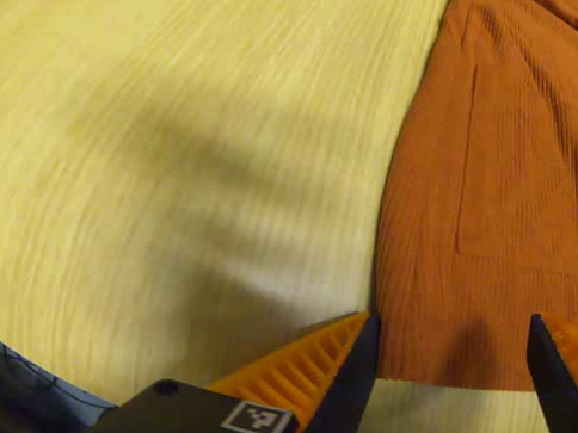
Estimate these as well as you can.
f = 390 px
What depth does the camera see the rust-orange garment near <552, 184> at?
169 mm
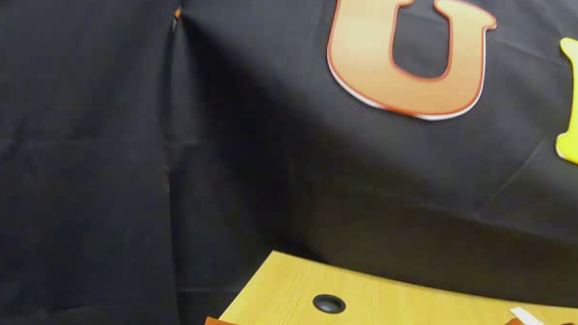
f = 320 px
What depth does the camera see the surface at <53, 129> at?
378 mm
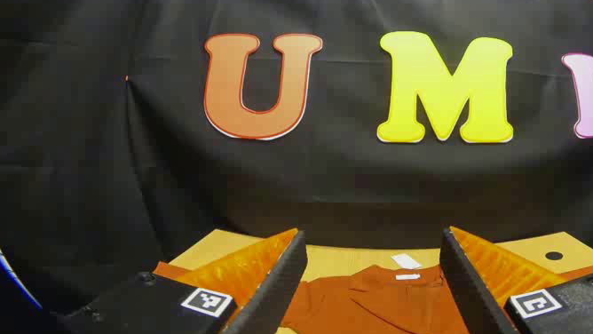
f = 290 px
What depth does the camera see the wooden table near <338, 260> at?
694 mm
